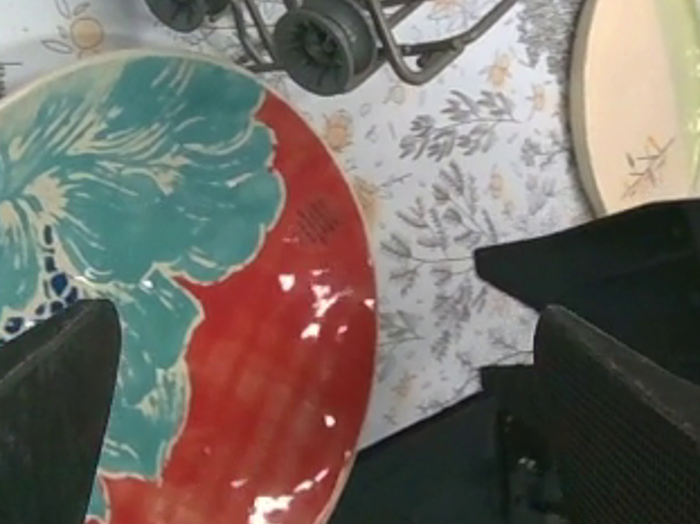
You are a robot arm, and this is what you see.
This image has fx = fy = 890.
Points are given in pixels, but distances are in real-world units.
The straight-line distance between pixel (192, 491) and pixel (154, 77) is 0.156 m.
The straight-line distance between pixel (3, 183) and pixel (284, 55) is 0.095 m.
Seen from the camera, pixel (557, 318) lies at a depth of 0.140 m.
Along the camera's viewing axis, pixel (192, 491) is 0.339 m out.
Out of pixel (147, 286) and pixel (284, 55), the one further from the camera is pixel (147, 286).
